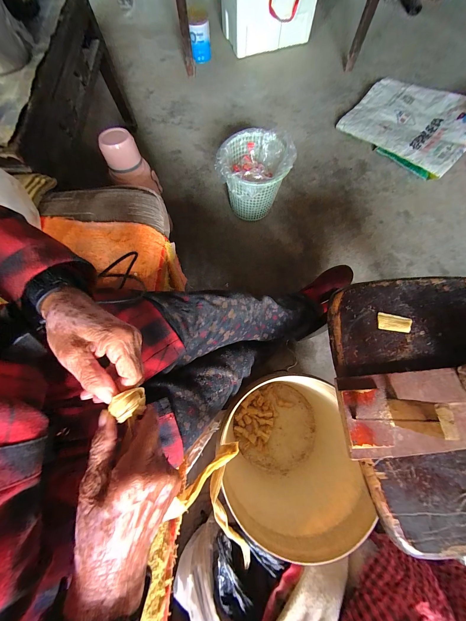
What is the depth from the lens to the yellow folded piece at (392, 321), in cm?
41.4
